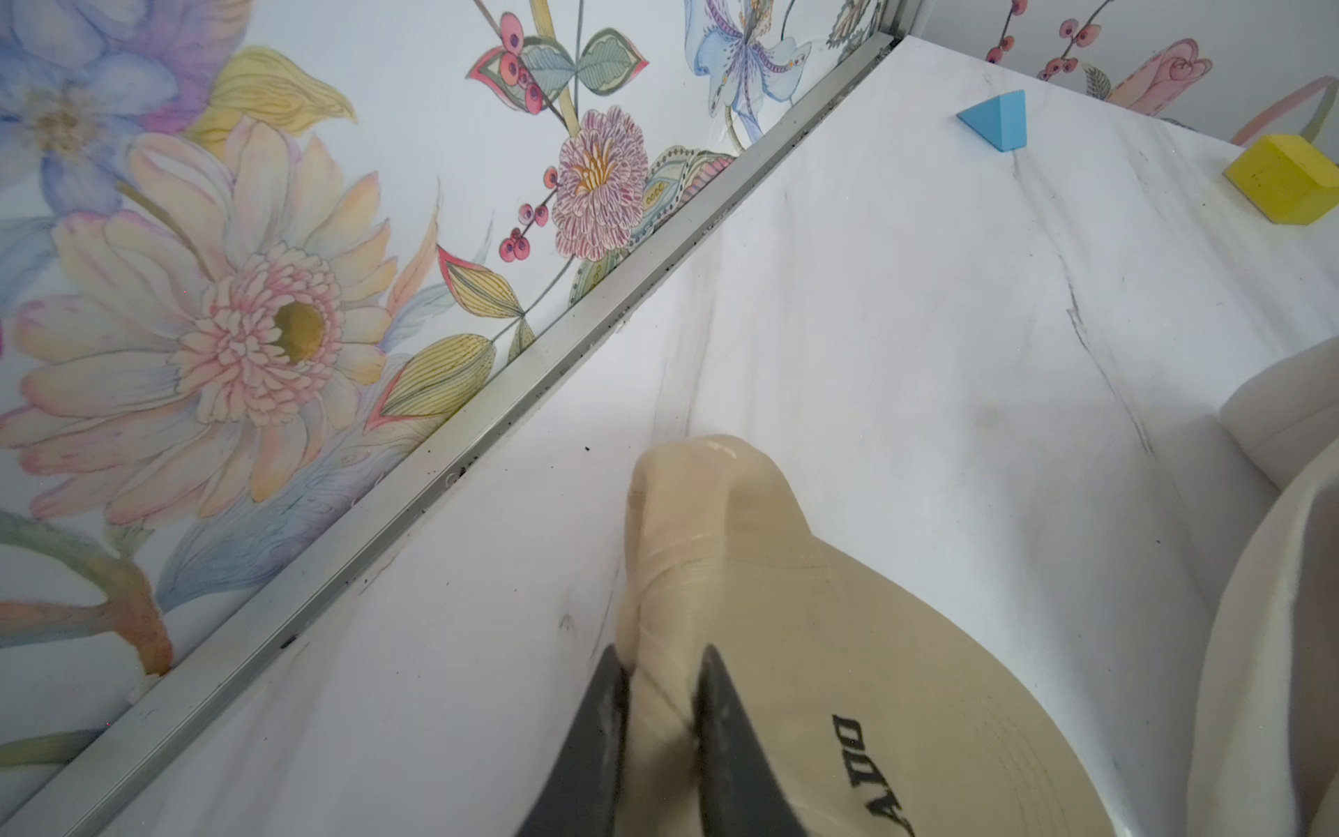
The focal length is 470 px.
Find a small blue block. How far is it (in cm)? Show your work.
Location: (997, 117)
Opposite edges: (989, 99), (1004, 151)
Size in pixels = √((1004 - 989)² + (151 - 99)²) = 54 px
Actual size ≈ 4.1 cm
Distance from the camera = focal length × actual size / size in pixels = 470 × 4.1 / 54 = 35.7 cm
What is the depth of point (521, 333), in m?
0.276
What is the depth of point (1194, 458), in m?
0.241
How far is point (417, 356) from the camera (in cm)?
22.4
